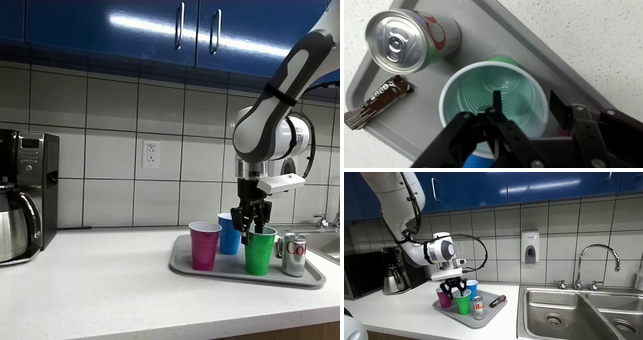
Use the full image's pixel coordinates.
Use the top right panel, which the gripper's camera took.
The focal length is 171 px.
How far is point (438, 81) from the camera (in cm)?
27.1
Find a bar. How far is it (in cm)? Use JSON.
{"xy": [379, 100], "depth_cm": 25.9}
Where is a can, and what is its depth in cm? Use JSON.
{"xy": [416, 42], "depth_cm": 14.3}
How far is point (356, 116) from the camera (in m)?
0.261
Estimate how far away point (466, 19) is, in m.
0.236
